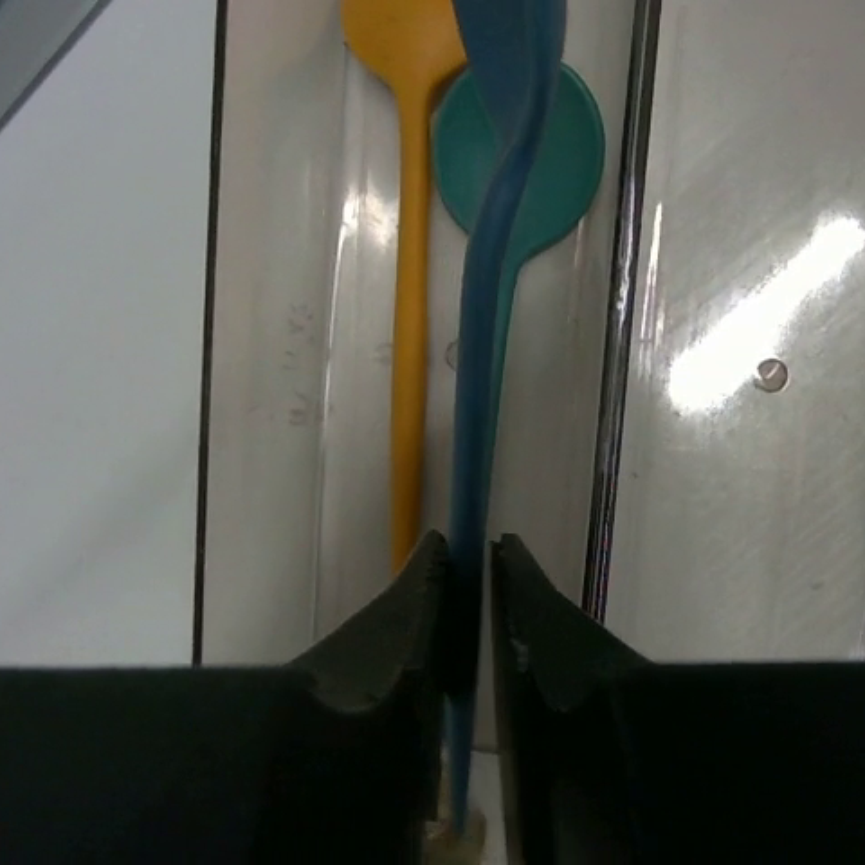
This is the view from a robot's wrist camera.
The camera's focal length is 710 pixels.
Question: Relative to the TCP, is the orange spoon near (408, 271) off to the right? Answer yes or no.
Answer: No.

Question: How far ahead, along the approach direction, is the orange spoon near (408, 271) from the gripper fingers? [inches]
Answer: 2.7 inches from the fingertips.

